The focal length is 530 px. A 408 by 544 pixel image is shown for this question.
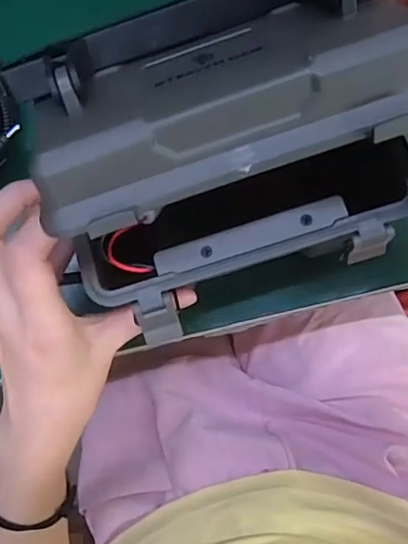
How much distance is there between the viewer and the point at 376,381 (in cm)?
46.7

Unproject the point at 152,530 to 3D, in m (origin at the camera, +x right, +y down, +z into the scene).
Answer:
(-0.042, 0.210, 0.427)

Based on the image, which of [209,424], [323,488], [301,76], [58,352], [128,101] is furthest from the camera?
[209,424]

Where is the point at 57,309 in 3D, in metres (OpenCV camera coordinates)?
(-0.070, 0.018, 0.249)

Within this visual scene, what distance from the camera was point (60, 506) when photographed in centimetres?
31.9

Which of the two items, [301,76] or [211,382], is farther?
[211,382]

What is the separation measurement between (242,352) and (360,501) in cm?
16.6

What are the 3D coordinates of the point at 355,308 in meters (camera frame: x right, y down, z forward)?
(0.132, 0.032, 0.483)

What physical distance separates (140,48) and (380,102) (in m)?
0.105

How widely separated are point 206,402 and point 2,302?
0.254 m

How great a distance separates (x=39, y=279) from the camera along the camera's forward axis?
23.9 centimetres

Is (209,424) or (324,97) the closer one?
(324,97)

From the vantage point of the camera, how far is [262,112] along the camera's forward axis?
0.209 m

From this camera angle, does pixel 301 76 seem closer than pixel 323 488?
Yes

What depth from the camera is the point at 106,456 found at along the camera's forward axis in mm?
488

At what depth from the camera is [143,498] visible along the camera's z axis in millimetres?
452

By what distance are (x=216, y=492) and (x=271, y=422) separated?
81mm

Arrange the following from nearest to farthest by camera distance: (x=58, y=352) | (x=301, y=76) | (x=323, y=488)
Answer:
1. (x=301, y=76)
2. (x=58, y=352)
3. (x=323, y=488)

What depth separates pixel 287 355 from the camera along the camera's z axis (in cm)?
48.5

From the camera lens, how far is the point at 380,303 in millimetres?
492

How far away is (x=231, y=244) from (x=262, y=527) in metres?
0.231

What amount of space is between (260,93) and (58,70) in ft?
0.275

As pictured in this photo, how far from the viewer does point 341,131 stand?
0.210 meters
